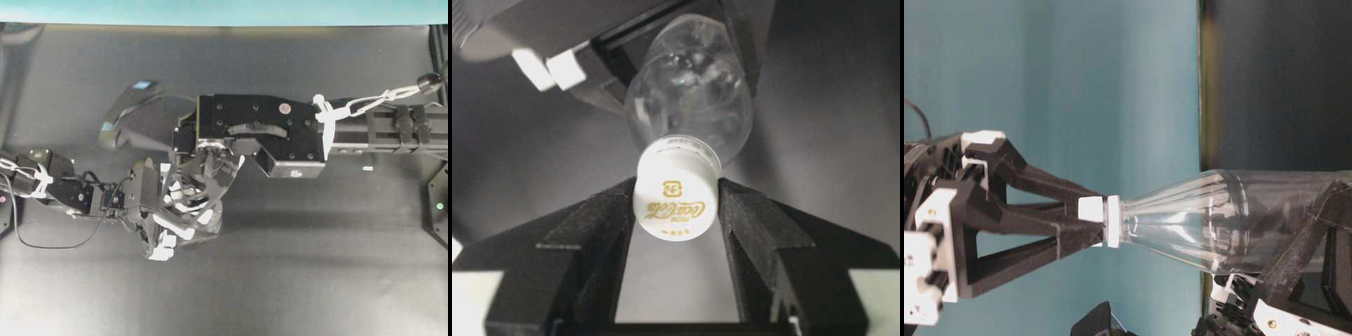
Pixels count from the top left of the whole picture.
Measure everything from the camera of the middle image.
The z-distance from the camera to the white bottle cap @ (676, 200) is 15 centimeters.
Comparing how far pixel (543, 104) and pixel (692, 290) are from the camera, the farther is pixel (692, 290).
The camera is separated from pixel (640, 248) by 40 centimeters.
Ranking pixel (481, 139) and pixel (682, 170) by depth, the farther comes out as pixel (481, 139).
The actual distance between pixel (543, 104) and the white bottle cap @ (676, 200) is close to 22 centimeters.
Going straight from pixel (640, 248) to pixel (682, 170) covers 26 centimeters.
